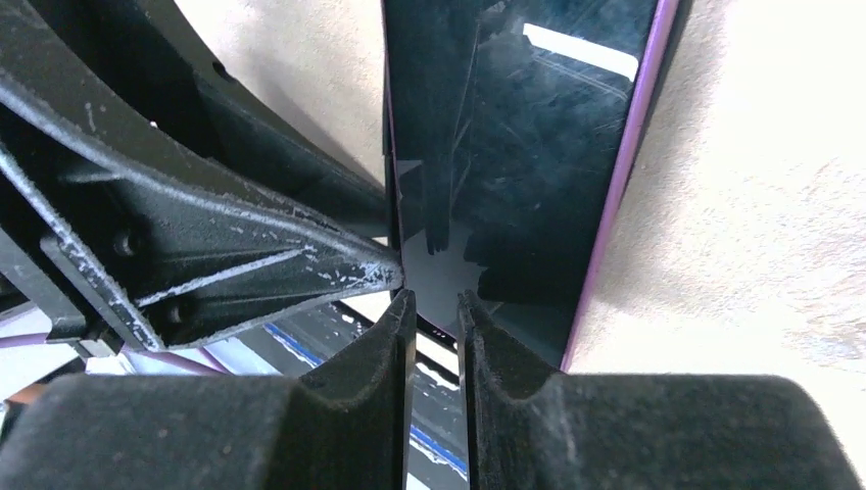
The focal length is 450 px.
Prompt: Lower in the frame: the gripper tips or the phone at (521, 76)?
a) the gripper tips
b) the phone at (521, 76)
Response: a)

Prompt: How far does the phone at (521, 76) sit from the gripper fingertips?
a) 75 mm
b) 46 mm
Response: a)

